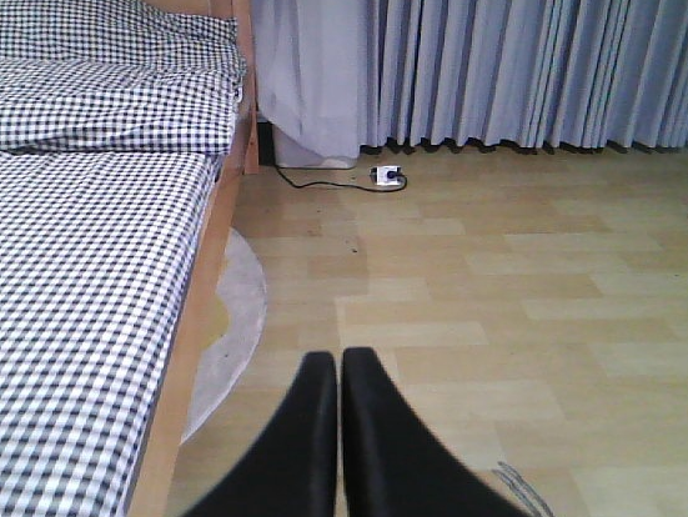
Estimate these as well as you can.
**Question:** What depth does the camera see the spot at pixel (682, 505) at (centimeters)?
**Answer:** Depth: 120.9cm.

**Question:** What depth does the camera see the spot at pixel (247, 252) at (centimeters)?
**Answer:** Depth: 179.4cm.

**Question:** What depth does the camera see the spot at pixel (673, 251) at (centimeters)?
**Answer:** Depth: 201.7cm.

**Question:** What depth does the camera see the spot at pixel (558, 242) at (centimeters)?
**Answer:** Depth: 204.8cm.

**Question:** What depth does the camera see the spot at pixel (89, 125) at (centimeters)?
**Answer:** Depth: 133.7cm.

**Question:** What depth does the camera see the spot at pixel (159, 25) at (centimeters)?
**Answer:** Depth: 175.3cm.

